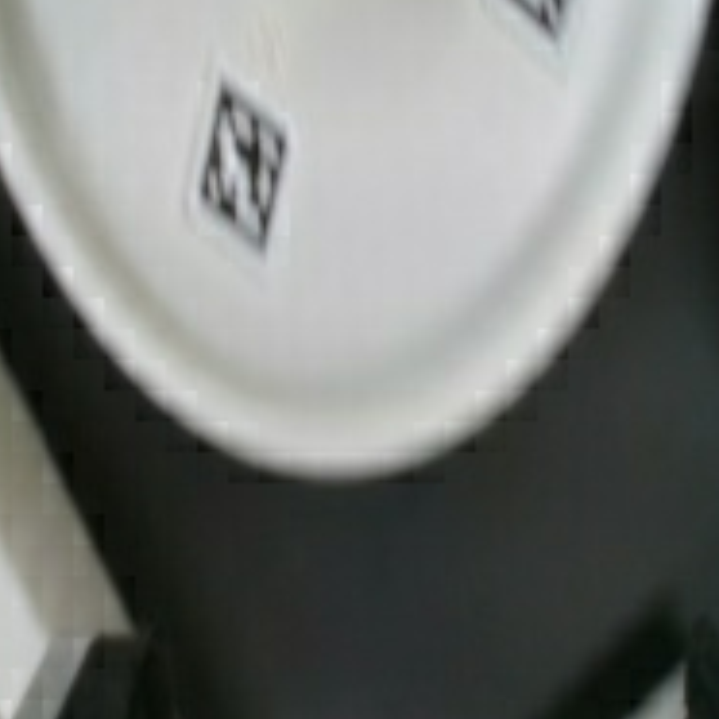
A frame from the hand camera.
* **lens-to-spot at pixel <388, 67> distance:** 7.0 in
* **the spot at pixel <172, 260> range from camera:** 7.4 in
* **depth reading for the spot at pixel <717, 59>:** 7.0 in
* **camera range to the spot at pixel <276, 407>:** 7.7 in
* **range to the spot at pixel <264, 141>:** 7.2 in
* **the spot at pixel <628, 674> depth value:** 8.3 in
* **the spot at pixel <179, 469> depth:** 7.9 in
